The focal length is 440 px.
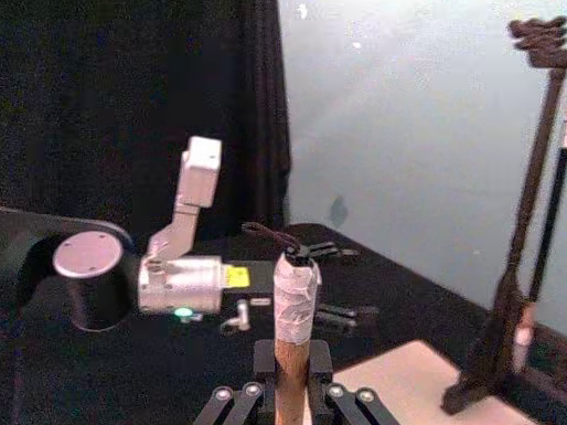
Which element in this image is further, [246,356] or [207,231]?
[207,231]

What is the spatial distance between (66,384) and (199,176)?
330 mm

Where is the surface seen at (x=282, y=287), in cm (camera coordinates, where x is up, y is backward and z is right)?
(-2.3, -13.1, 0.0)

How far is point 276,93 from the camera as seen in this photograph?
3.379 feet

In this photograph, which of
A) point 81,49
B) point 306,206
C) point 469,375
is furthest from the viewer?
point 306,206

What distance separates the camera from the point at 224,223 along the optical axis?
43.29 inches

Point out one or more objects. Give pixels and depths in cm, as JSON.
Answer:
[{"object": "brush", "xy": [292, 315], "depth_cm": 13.5}]

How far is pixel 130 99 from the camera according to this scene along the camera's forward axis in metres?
0.931

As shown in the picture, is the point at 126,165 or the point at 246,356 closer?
the point at 246,356

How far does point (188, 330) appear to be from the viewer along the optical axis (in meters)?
0.586

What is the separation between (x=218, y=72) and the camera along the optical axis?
3.279ft

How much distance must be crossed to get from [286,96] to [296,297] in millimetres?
953

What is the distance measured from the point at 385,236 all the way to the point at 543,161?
44.8 cm

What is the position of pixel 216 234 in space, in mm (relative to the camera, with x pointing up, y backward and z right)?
(-56, -1098, -169)

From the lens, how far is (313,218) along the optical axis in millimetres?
1025

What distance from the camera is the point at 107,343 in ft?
1.826

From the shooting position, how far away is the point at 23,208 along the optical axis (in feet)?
2.929

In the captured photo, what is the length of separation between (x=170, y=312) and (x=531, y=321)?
1.087ft
